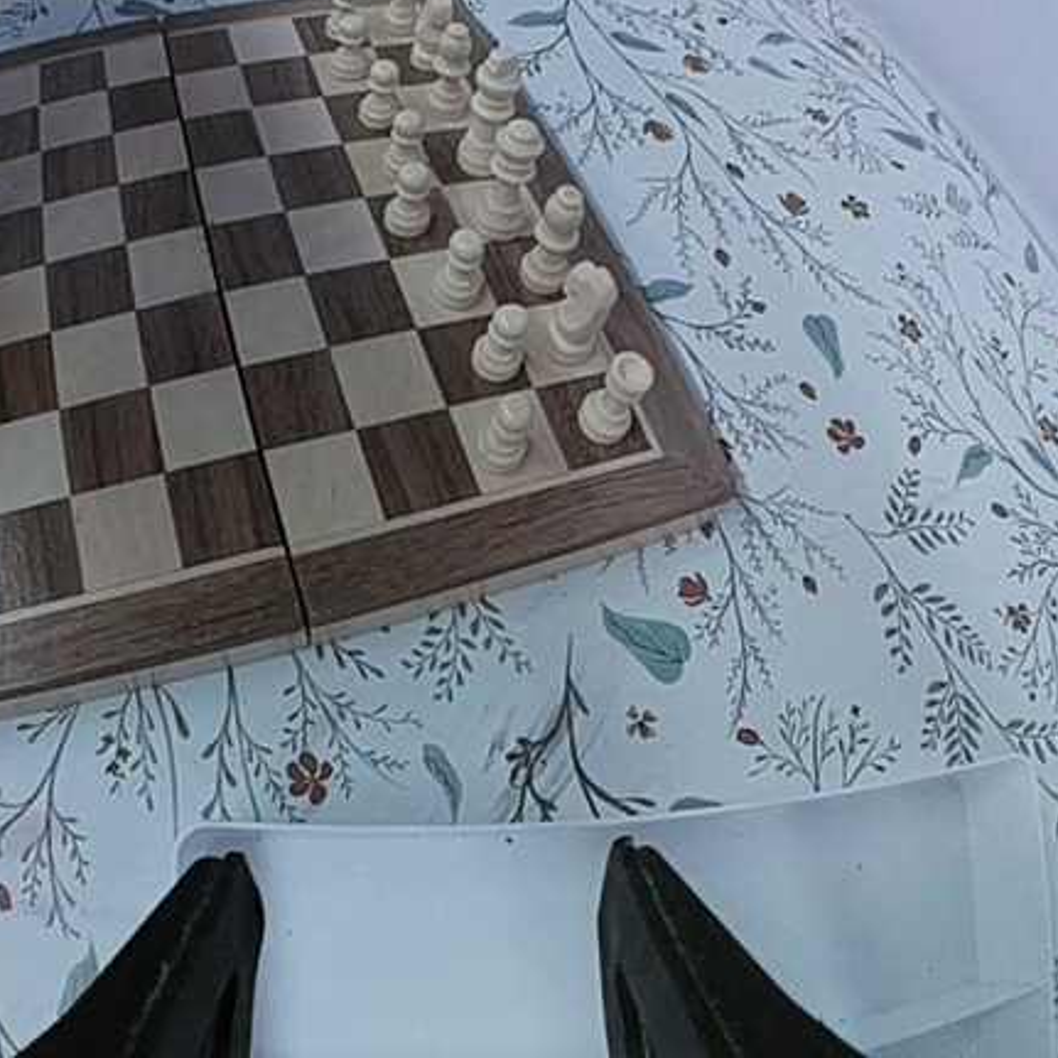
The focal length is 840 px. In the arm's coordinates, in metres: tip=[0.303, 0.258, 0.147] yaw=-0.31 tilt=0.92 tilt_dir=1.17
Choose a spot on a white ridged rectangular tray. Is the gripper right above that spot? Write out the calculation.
White ridged rectangular tray: pixel (892, 904)
Where the gripper would land: (366, 874)
Error right in the image ≈ 0.174 m
Error up in the image ≈ -0.029 m
Image right, in the arm's axes = (cos(yaw), sin(yaw)) = (cos(-0.31), sin(-0.31)) = (0.952, -0.305)
Image up, in the arm's axes = (-sin(yaw), cos(yaw)) = (0.305, 0.952)
Move = error right × image right + error up × image up = 0.174 × (0.952, -0.305) + (-0.029) × (0.305, 0.952) = (0.157, -0.081) m
Goal = tip + move = (0.303, 0.258) + (0.157, -0.081) = (0.460, 0.177) m
Distance to move = √(0.157² + (-0.081)²) = 0.177 m
Lined up (within 0.02 m)? 0.177 ≥ 0.02, so no
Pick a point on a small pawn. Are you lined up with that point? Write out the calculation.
Small pawn: pixel (632, 376)
Where the gripper would land: (366, 874)
Error right in the image ≈ 0.075 m
Error up in the image ≈ 0.134 m
Image right, in the arm's axes = (cos(yaw), sin(yaw)) = (cos(-0.31), sin(-0.31)) = (0.952, -0.305)
Image up, in the arm's axes = (-sin(yaw), cos(yaw)) = (0.305, 0.952)
Move = error right × image right + error up × image up = 0.075 × (0.952, -0.305) + 0.134 × (0.305, 0.952) = (0.112, 0.105) m
Goal = tip + move = (0.303, 0.258) + (0.112, 0.105) = (0.415, 0.363) m
Distance to move = √(0.112² + 0.105²) = 0.154 m
Lined up (within 0.02 m)? 0.154 ≥ 0.02, so no
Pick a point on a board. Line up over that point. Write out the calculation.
Board: pixel (160, 443)
Where the gripper would land: (366, 874)
Error right in the image ≈ -0.063 m
Error up in the image ≈ 0.122 m
Image right, in the arm's axes = (cos(yaw), sin(yaw)) = (cos(-0.31), sin(-0.31)) = (0.952, -0.305)
Image up, in the arm's axes = (-sin(yaw), cos(yaw)) = (0.305, 0.952)
Move = error right × image right + error up × image up = -0.063 × (0.952, -0.305) + 0.122 × (0.305, 0.952) = (-0.023, 0.135) m
Goal = tip + move = (0.303, 0.258) + (-0.023, 0.135) = (0.280, 0.393) m
Distance to move = √((-0.023)² + 0.135²) = 0.137 m
Already lined up (within 0.02 m)? 0.137 ≥ 0.02, so no
